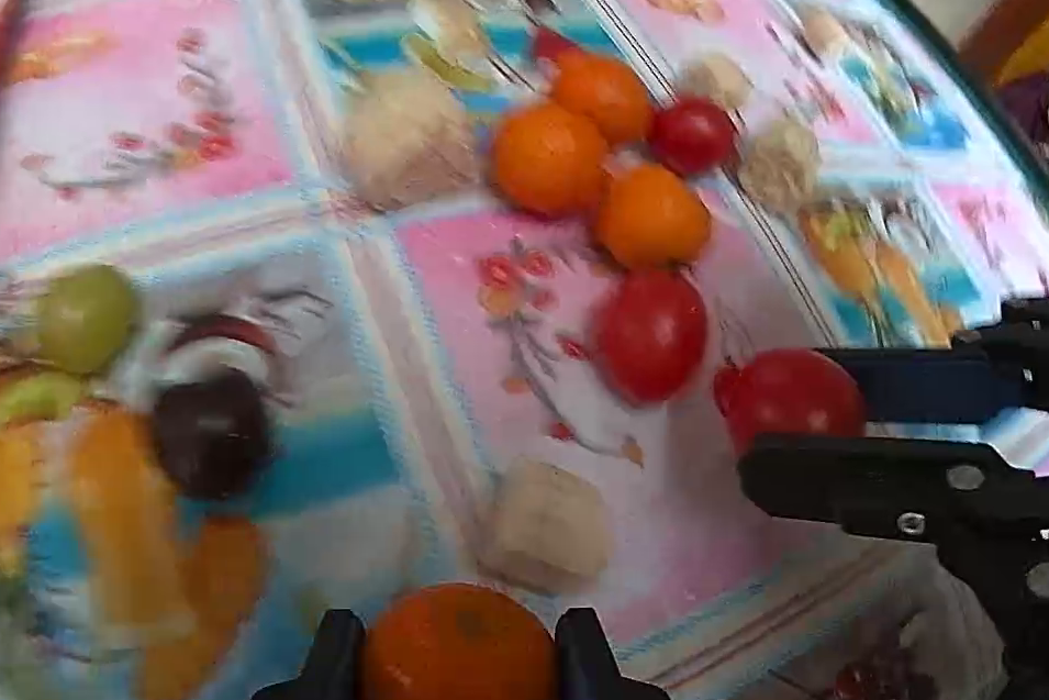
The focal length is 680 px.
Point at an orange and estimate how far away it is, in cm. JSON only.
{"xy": [457, 666], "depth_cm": 10.2}
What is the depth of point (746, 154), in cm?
21.3
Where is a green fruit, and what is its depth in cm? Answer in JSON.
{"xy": [85, 319], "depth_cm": 13.6}
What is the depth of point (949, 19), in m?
0.918
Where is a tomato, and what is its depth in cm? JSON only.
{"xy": [653, 324], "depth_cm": 15.7}
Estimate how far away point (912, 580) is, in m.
0.175
